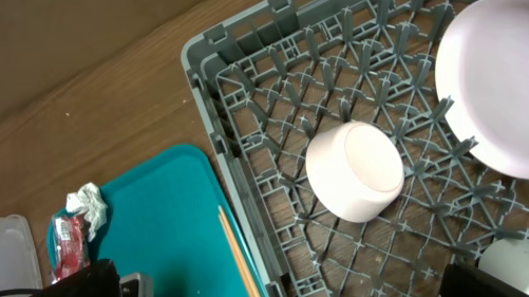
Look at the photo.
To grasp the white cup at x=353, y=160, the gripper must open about 10.9 cm.
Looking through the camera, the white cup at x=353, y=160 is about 36.2 cm away.
